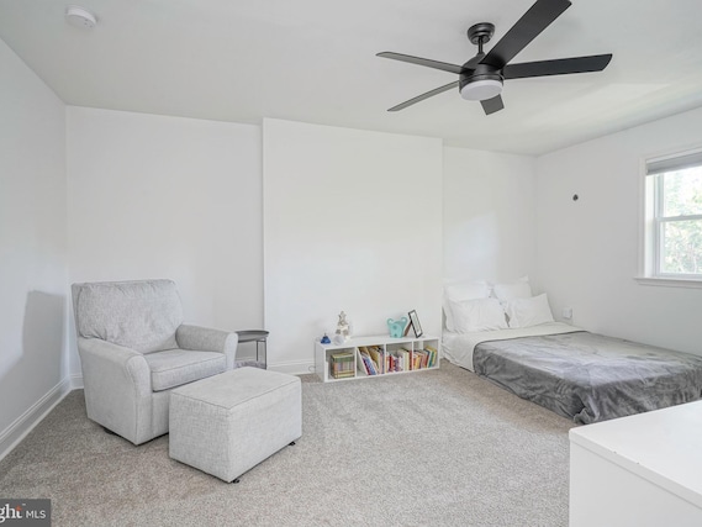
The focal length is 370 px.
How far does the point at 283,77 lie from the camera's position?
8.86 feet

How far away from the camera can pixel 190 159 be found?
3.56 m

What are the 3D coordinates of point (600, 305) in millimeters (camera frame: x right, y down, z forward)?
(2766, 466, 4046)

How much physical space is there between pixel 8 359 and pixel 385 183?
10.7 feet

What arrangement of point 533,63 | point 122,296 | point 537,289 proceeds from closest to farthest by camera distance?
point 533,63
point 122,296
point 537,289

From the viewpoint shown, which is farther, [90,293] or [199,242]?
[199,242]

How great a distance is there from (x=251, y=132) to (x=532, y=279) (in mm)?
3875

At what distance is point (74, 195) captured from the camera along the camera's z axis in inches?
129

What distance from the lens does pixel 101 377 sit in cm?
238

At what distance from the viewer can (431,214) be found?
4111 millimetres

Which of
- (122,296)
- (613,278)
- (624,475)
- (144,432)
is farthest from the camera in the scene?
(613,278)

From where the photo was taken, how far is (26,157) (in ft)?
8.38

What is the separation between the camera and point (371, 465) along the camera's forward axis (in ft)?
6.76

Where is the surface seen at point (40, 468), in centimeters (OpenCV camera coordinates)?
(-168, 111, 205)

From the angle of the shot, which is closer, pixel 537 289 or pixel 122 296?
pixel 122 296

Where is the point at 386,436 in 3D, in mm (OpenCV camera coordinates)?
(233, 1115, 2391)

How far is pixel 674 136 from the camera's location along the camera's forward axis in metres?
3.35

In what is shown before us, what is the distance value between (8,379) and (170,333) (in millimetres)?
937

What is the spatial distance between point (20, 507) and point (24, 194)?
6.15 ft

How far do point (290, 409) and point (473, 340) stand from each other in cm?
216

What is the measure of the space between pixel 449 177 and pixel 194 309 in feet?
10.4

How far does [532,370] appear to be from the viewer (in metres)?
2.90
